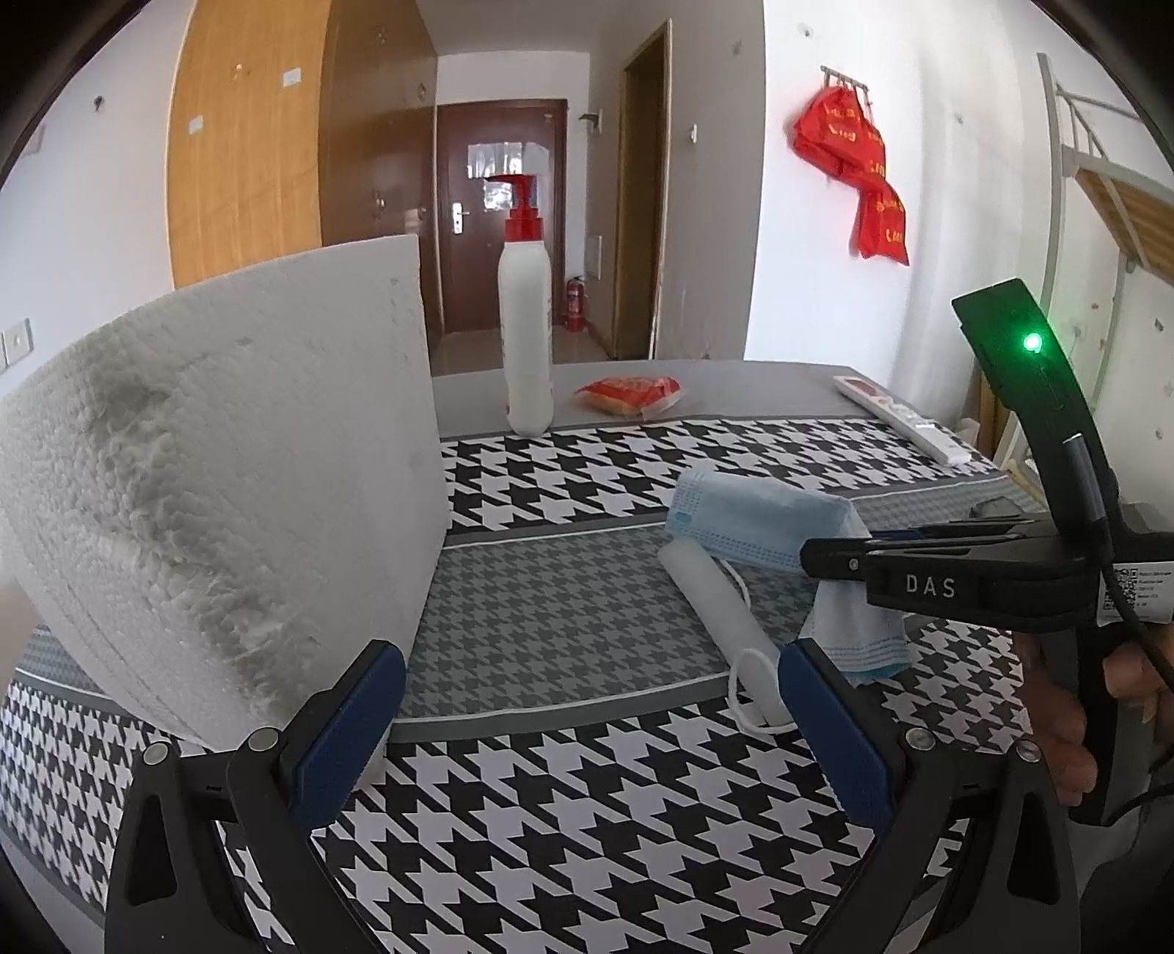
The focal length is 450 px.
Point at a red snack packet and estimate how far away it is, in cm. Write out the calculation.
Position in the image: (646, 398)
Endpoints: (577, 398), (680, 398)
Size in the image = 680 - 577 = 103 px
Actual size ≈ 8.9 cm
Distance from the camera = focal length * actual size / size in the image = 450 * 8.9 / 103 = 38.9 cm
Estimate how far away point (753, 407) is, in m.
0.407
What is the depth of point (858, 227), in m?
1.071
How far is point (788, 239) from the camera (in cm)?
109.7
